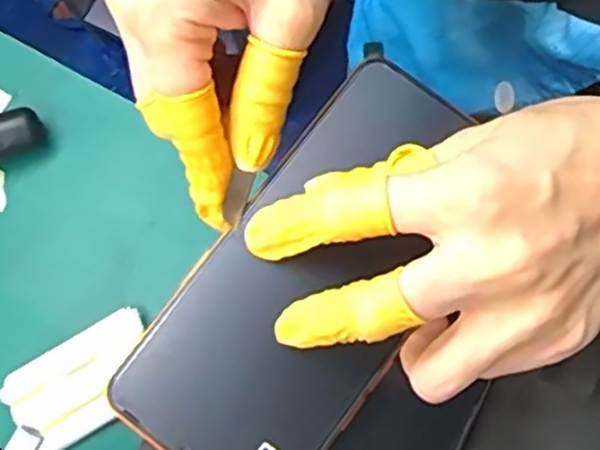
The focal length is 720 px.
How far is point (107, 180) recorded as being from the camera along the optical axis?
46.8 centimetres

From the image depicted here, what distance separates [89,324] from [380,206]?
28.3 centimetres

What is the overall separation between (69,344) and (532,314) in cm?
31.3

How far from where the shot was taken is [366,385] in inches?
9.91

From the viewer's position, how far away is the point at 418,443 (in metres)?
0.268

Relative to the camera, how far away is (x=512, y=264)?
20.8 centimetres

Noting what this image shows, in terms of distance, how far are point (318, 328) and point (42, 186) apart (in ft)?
0.993

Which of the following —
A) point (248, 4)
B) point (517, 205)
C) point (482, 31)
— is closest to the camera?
point (517, 205)

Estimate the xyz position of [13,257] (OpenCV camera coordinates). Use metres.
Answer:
(-0.182, 0.021, 0.462)

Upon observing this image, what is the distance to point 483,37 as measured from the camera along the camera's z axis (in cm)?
43.5

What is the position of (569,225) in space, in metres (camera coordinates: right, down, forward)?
(0.082, 0.000, 0.214)

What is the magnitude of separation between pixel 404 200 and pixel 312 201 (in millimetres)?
32

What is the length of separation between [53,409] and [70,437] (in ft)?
0.064

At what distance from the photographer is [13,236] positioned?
1.522 ft

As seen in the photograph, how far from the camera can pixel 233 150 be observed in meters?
0.252

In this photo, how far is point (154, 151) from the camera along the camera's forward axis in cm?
46.4

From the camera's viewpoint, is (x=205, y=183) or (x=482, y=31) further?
(x=482, y=31)

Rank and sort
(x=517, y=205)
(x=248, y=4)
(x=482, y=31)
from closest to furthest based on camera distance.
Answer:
(x=517, y=205) < (x=248, y=4) < (x=482, y=31)

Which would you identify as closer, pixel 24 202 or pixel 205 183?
pixel 205 183

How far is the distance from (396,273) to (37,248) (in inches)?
12.42

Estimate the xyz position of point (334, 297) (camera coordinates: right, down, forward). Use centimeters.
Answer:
(1.1, 2.3, 22.9)

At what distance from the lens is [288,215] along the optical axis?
9.50 inches

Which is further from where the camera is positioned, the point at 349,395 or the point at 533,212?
the point at 349,395
